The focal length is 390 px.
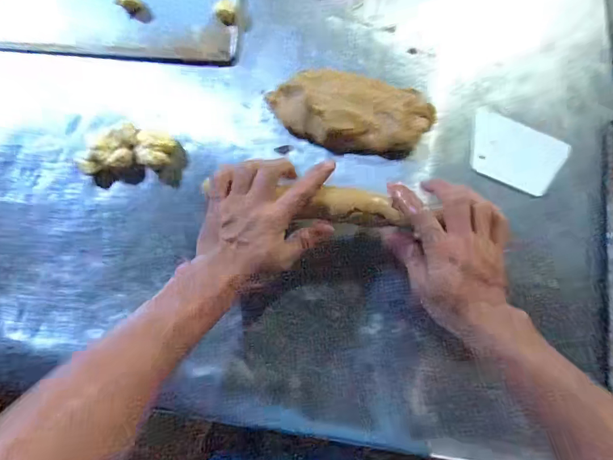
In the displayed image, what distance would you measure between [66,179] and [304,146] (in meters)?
0.298

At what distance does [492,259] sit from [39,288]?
50.3 centimetres

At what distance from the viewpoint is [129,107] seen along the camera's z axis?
50.2 cm

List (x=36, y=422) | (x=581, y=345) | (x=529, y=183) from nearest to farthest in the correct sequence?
(x=36, y=422)
(x=581, y=345)
(x=529, y=183)

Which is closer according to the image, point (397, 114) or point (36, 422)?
point (36, 422)

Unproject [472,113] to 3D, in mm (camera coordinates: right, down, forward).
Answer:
(204, -143, 483)

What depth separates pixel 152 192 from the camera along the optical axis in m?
0.482

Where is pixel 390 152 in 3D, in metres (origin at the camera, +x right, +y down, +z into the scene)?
(0.099, -0.091, 0.463)

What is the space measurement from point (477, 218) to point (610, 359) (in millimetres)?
224

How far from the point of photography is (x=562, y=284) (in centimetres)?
44.8

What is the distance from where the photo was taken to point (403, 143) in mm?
459

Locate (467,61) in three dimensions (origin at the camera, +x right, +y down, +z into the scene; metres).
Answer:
(0.202, -0.211, 0.493)

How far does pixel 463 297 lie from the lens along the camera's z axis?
0.383 metres

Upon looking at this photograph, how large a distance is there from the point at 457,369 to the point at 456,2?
446mm

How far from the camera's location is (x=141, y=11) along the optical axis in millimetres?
508

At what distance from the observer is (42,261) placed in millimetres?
465

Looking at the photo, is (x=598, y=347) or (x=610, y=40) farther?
(x=610, y=40)

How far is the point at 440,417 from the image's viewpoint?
1.264 feet

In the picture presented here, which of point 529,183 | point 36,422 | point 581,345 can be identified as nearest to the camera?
point 36,422

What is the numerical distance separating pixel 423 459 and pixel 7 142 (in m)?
0.599

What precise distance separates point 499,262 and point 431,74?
252 mm

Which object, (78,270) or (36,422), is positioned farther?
(78,270)

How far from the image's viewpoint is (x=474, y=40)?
1.626ft
